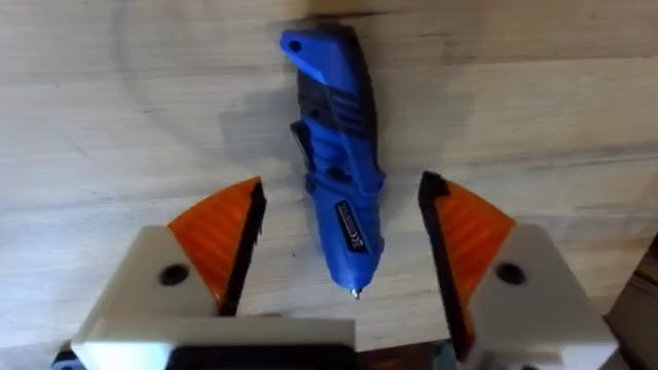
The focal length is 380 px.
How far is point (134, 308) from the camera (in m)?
0.119
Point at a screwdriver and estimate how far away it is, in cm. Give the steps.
Pixel: (337, 154)
Edge pixels: (305, 165), (377, 155)
Apparent size = √((377 - 305)² + (165 - 155)²) = 73 px
Actual size ≈ 4.8 cm
Depth = focal length · actual size / apparent size = 380 · 4.8 / 73 = 25.0 cm
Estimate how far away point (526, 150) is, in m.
0.312
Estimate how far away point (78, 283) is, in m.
0.296
